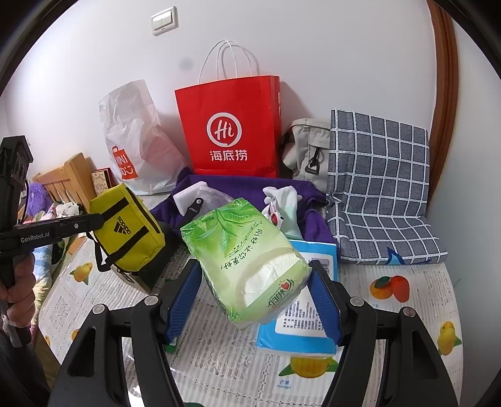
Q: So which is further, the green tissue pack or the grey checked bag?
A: the grey checked bag
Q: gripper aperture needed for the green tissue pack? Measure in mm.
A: 53 mm
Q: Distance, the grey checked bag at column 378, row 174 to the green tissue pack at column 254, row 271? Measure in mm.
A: 360 mm
